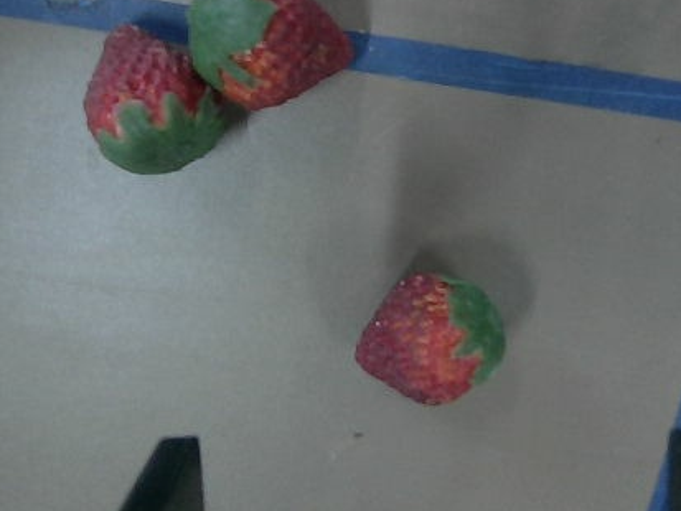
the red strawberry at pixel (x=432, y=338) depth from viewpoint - 0.18 m
